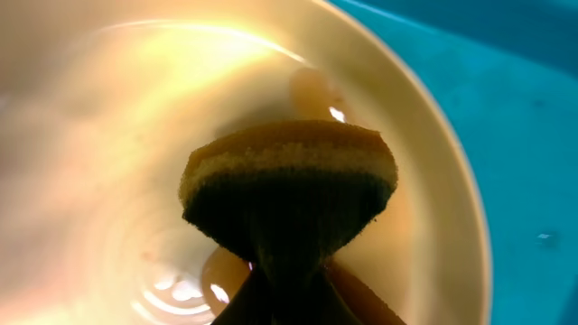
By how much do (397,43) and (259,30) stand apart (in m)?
0.047

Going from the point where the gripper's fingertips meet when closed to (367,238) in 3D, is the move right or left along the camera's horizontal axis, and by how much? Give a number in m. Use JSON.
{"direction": "right", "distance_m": 0.029}

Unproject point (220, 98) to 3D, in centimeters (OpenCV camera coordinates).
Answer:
(-2.3, -2.1, 10.1)

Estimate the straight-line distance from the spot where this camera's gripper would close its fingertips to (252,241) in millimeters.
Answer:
24

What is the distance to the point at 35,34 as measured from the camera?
0.098 meters

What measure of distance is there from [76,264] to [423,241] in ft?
0.412

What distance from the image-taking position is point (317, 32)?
0.315 feet

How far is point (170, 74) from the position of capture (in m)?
0.100

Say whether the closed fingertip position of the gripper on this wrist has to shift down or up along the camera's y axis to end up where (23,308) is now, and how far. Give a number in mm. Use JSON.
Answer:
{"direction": "down", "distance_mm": 19}

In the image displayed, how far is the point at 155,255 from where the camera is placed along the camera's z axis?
10.5 cm

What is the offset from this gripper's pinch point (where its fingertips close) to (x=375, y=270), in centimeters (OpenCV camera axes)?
(3.3, 0.5, 1.1)

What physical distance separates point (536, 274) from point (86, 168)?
0.541ft

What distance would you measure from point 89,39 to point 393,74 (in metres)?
0.103

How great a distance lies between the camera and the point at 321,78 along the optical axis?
100 millimetres

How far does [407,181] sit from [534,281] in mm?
60

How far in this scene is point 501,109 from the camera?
0.100 meters

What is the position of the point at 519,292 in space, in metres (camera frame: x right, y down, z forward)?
(0.085, 0.048, 0.105)

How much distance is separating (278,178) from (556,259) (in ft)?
0.354

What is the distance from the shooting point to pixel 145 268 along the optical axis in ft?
0.345

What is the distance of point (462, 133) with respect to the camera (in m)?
0.100

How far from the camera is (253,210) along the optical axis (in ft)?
0.244

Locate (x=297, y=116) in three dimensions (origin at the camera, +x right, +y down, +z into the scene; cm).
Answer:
(0.4, -1.6, 10.1)
